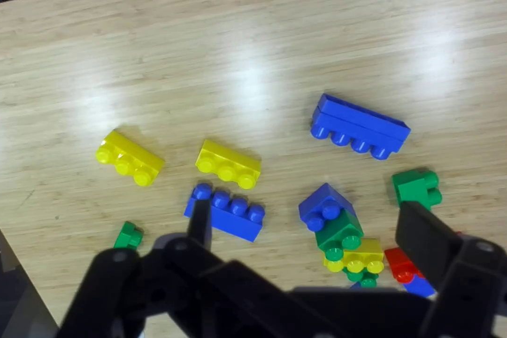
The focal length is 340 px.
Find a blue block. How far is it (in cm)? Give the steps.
Location: (360, 121)
Endpoints: (313, 113), (401, 145)
Apparent span = sqrt((401 - 313)^2 + (145 - 113)^2) = 94 px
Real span ≈ 13.6 cm
Distance = focal length * real span / apparent span = 340 * 13.6 / 94 = 49.2 cm
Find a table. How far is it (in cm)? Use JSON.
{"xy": [167, 65], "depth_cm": 49.5}
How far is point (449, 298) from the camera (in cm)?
8.3
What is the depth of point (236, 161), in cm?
51.0
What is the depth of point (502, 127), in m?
0.514
